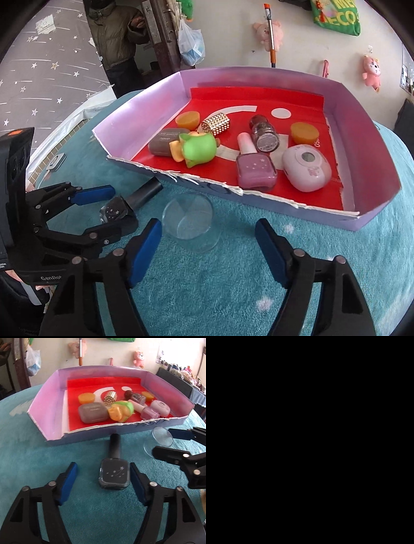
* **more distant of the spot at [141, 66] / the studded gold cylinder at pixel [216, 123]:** the spot at [141, 66]
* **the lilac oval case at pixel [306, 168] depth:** 4.5 in
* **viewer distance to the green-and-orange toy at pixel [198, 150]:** 5.8 in
